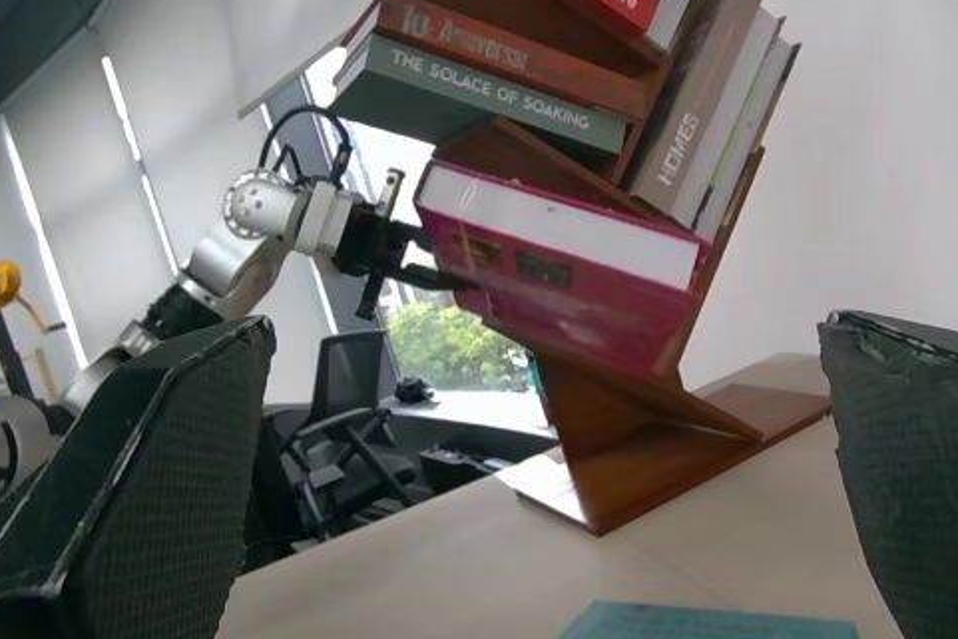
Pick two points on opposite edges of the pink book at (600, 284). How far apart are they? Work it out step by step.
Actual size ≈ 18.0 cm
Endpoints: (433, 239), (693, 309)
Size in pixels = √((693 - 433)² + (309 - 239)²) = 269 px
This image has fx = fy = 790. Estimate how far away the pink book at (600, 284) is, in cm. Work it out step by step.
Depth = focal length × actual size / size in pixels = 790 × 18.0 / 269 = 52.9 cm
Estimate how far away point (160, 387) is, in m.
0.072
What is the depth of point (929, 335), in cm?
8.2
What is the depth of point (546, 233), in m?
0.493
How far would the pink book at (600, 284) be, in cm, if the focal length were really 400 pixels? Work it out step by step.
Depth = focal length × actual size / size in pixels = 400 × 18.0 / 269 = 26.8 cm
